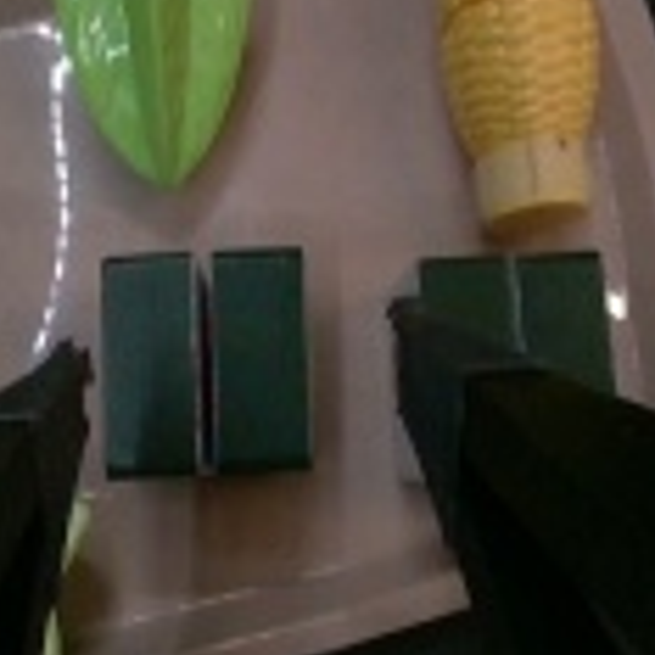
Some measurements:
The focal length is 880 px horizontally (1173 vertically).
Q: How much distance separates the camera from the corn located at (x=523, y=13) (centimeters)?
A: ~20.5 cm
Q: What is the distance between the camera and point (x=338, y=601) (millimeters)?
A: ~213 mm
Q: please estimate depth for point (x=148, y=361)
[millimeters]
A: ~184 mm
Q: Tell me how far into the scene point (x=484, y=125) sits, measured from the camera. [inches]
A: ~8.3 in
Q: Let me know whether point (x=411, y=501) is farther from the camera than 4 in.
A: yep
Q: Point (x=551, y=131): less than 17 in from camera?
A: yep
